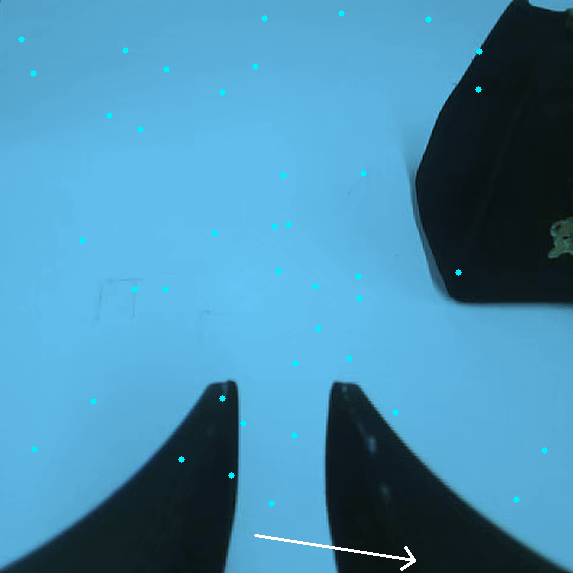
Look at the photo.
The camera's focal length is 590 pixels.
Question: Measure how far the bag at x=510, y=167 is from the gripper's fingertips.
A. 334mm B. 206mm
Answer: A.

